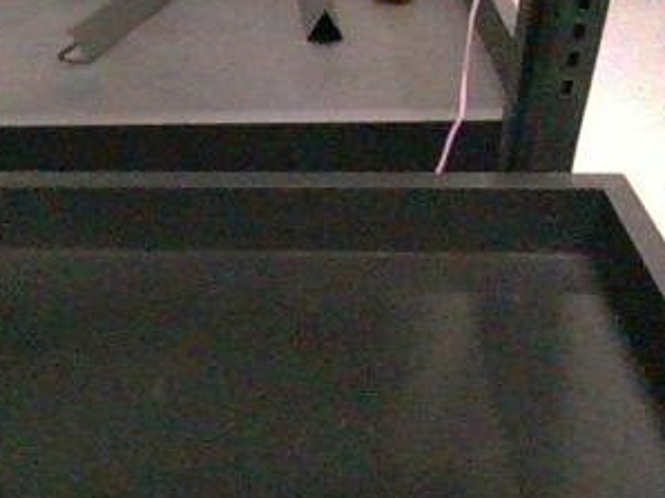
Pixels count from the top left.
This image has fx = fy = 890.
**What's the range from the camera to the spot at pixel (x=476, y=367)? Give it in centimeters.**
Close to 69.8 centimeters.

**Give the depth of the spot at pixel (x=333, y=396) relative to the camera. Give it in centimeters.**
The camera is 66.5 centimeters from the spot at pixel (x=333, y=396).

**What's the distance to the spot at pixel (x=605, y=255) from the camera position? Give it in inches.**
I'd say 30.5 inches.

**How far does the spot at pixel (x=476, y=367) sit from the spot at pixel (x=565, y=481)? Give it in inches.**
I get 4.8 inches.

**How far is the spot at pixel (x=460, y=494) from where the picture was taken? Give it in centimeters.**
58.6 centimeters from the camera.

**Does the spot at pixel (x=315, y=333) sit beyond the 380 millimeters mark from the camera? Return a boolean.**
True

